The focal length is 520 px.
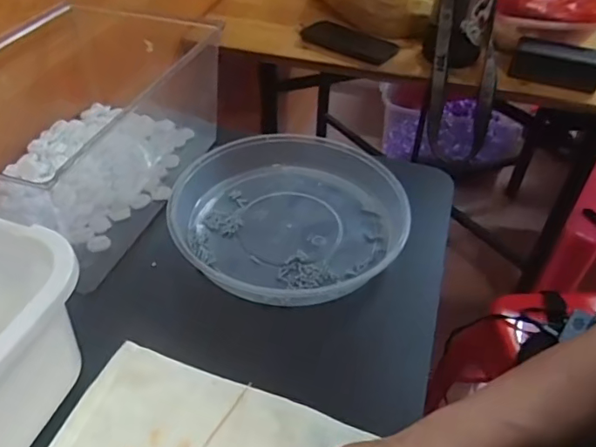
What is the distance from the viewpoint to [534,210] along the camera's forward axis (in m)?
1.83

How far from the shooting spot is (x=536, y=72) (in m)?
0.81

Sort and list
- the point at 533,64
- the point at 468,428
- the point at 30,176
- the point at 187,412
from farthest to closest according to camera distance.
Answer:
1. the point at 533,64
2. the point at 30,176
3. the point at 187,412
4. the point at 468,428

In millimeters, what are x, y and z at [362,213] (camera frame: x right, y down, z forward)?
(70, -12, 563)

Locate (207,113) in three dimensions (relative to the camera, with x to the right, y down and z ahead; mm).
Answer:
(-118, -144, 676)

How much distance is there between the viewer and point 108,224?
53.5 centimetres

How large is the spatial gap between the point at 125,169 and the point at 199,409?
12.09 inches

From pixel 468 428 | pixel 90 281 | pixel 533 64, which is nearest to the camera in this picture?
pixel 468 428

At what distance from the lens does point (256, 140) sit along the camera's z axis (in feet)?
1.98

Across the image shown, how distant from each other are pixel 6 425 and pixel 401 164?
44.7cm

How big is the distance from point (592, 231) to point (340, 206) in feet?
2.91

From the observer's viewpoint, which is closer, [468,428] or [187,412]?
[468,428]

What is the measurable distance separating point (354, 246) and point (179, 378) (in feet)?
0.70

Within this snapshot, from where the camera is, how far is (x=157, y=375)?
40.6cm

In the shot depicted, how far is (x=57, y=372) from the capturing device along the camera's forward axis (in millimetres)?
386

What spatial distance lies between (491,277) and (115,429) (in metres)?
1.37

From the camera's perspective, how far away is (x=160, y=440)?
37.4cm

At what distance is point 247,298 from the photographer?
469 millimetres

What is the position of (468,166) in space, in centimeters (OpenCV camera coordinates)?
(57.4, -19.2, 176.4)

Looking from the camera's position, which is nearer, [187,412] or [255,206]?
[187,412]

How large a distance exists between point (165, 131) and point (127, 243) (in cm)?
19.0

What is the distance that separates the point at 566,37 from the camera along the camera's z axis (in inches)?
32.33

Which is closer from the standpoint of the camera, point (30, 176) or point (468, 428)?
point (468, 428)
